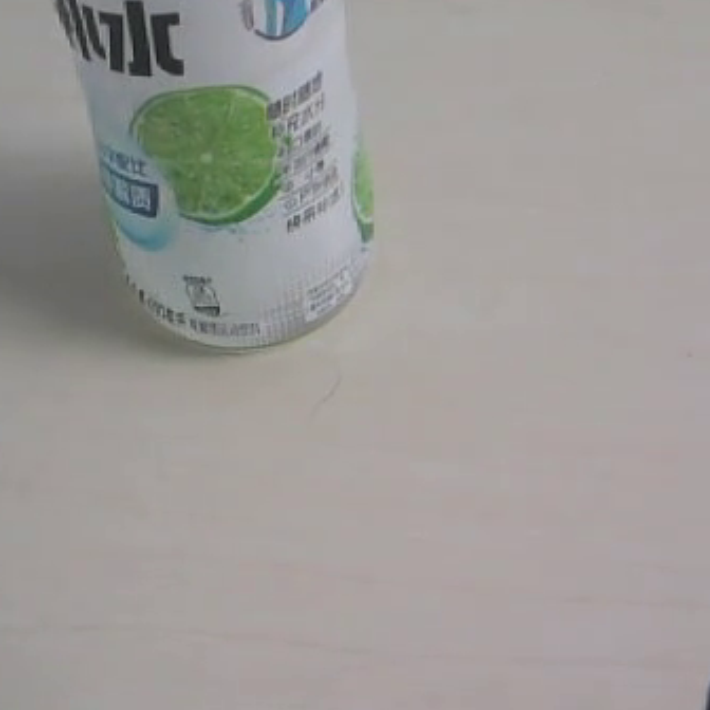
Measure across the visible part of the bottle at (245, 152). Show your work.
Real span ≈ 6.2 cm
Opposite edges: (101, 174), (360, 136)
Span in pixels = √((360 − 101)² + (174 − 136)²) = 262 px
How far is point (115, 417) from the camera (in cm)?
27.7
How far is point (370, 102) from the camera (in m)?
0.332
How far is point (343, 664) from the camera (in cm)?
23.9
